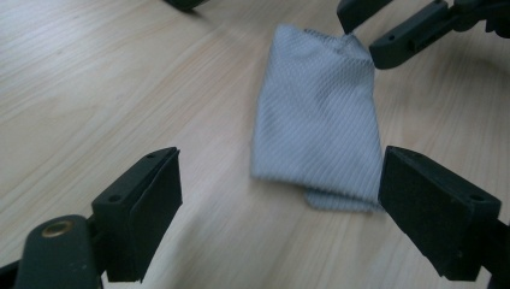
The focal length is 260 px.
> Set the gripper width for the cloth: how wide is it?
68 millimetres
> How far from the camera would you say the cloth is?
135 millimetres
